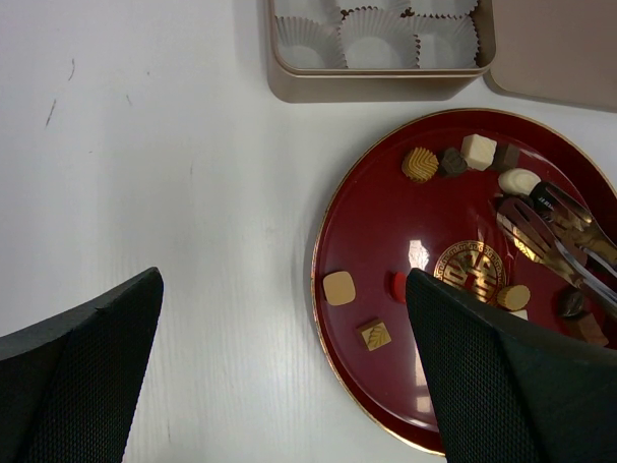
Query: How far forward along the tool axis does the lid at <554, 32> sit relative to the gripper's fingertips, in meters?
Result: Approximately 0.316 m.
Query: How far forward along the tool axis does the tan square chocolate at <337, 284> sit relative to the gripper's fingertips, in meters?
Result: Approximately 0.101 m.
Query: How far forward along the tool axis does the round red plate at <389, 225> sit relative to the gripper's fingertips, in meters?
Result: Approximately 0.150 m.
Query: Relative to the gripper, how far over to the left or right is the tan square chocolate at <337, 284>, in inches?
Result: 1.7 in to the right.
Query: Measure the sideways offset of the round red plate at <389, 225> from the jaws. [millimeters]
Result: 91 mm to the right.
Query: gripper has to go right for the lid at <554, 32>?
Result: Yes.
